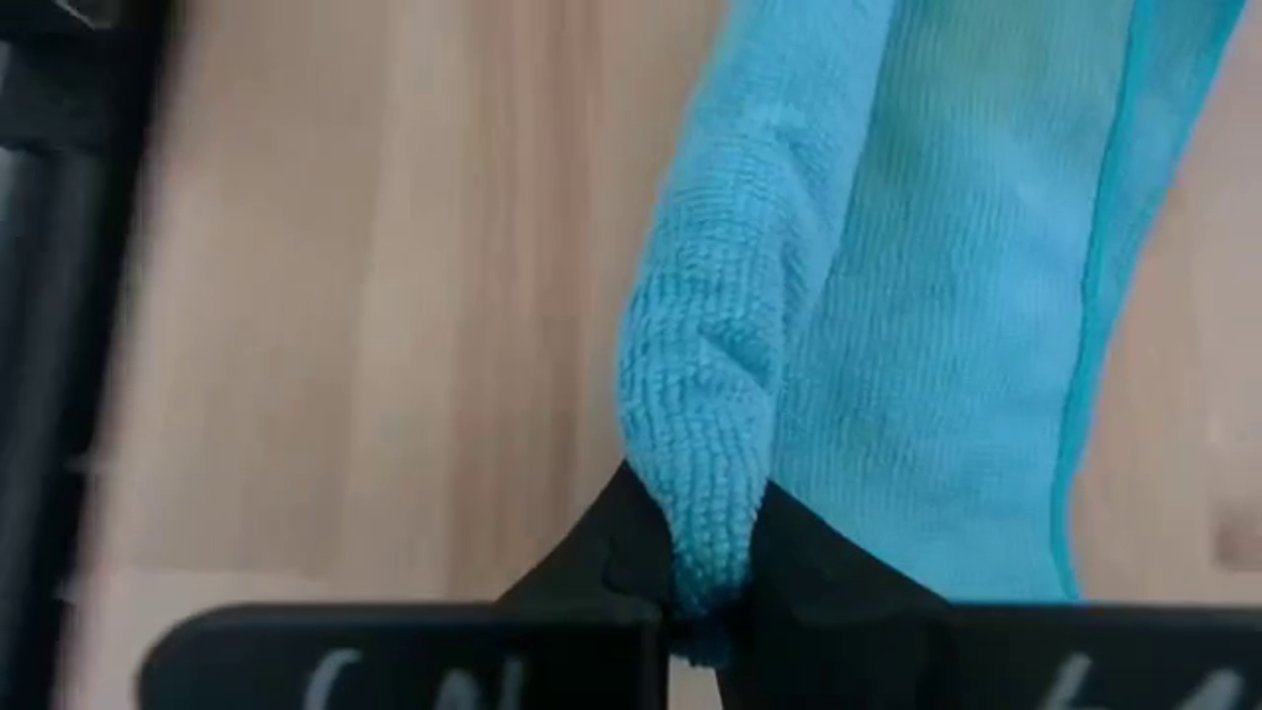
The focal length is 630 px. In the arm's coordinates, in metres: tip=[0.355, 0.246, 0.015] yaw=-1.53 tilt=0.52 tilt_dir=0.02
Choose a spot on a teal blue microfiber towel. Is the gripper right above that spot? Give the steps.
Teal blue microfiber towel: pixel (931, 141)
Going straight down, the gripper lands at: (681, 463)
Gap right in the picture: about 0.053 m
Gap up in the picture: about 0.068 m
Picture right, in the arm's axes = (cos(yaw), sin(yaw)) = (cos(-1.53), sin(-1.53)) = (0.041, -0.999)
Picture up, in the arm's axes = (-sin(yaw), cos(yaw)) = (0.999, 0.041)
Move = gap right * picture right + gap up * picture up = 0.053 * (0.041, -0.999) + 0.068 * (0.999, 0.041) = (0.070, -0.050) m
New position = tip + move = (0.355, 0.246) + (0.070, -0.050) = (0.425, 0.196) m
Distance to move = sqrt(0.070^2 + (-0.050)^2) = 0.086 m
Lined up (within 0.02 m)? 0.086 >= 0.02, so no
